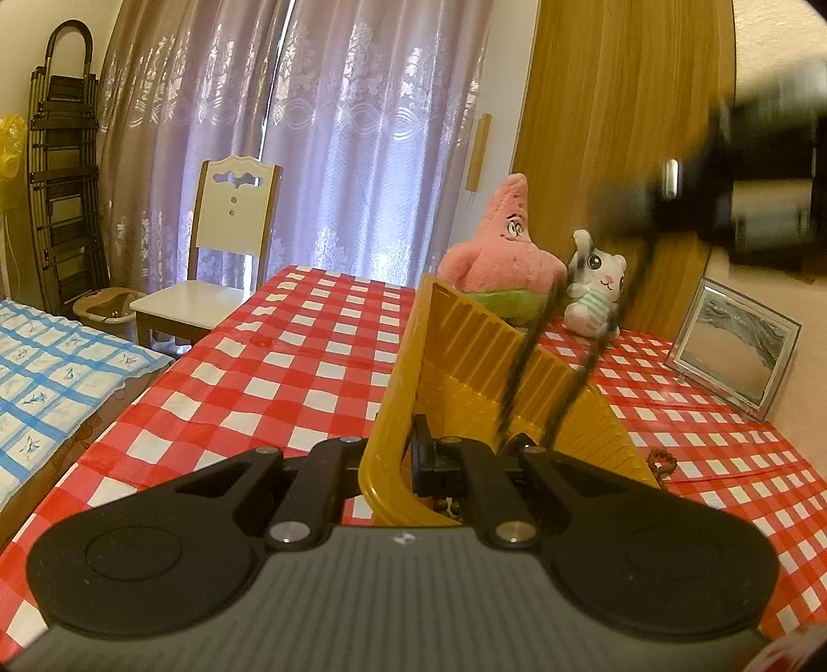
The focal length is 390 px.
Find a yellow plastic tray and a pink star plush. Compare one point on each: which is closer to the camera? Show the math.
Yellow plastic tray: at (465, 356), depth ≈ 34.0 cm
Pink star plush: at (504, 248), depth ≈ 56.4 cm
Comparison: 34.0 < 56.4
Answer: yellow plastic tray
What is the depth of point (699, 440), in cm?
35.8
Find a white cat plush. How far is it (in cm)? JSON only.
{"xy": [597, 284], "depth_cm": 59.2}
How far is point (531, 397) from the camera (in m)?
0.346
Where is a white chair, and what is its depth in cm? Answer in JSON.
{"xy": [231, 226], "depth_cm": 139.2}
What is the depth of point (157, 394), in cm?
27.2
